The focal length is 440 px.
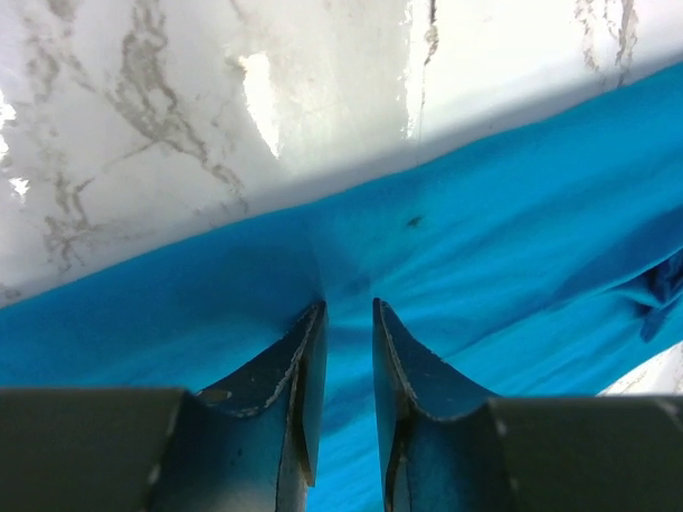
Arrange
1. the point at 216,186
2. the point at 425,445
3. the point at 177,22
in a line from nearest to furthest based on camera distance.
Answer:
1. the point at 425,445
2. the point at 177,22
3. the point at 216,186

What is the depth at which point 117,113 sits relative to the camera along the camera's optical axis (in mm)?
96

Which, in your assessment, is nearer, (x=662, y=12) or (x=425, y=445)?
(x=425, y=445)

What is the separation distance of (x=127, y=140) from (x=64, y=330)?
0.173 ft

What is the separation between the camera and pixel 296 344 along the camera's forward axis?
0.343 ft

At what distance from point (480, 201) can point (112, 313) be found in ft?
0.388

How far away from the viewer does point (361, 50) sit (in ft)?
0.365

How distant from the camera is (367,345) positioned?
169 mm

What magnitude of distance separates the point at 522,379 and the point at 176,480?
23.2 centimetres

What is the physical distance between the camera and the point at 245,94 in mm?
105

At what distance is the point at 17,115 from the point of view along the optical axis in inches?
3.51

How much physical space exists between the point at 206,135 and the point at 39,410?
8.4cm

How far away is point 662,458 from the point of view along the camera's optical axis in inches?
1.19

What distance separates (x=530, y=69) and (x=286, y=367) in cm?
11.8

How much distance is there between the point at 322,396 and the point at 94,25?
4.68 inches

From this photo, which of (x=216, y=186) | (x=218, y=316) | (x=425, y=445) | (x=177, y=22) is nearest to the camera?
(x=425, y=445)

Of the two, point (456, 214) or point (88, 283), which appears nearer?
point (88, 283)

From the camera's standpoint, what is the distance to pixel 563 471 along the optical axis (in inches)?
1.19

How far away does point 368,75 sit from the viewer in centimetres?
11.5

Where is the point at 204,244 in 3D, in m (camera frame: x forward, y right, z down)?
(0.120, -0.037, -0.003)

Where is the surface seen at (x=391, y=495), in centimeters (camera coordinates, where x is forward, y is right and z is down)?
(10.6, 1.2, 5.9)

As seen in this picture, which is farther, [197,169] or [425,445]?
[197,169]

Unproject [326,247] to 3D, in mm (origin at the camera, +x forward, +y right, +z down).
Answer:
(138, -4, -3)
